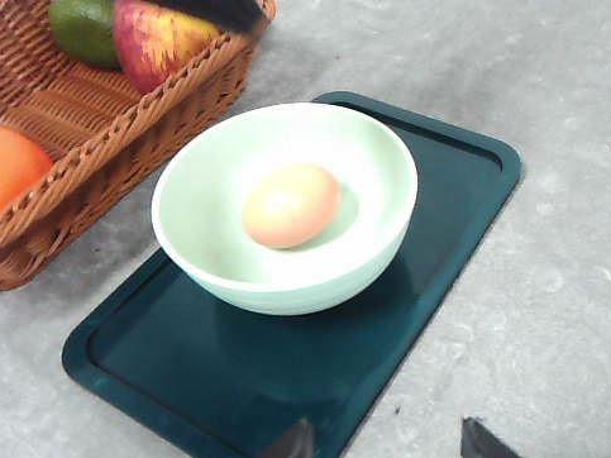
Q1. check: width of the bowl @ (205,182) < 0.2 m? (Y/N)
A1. Y

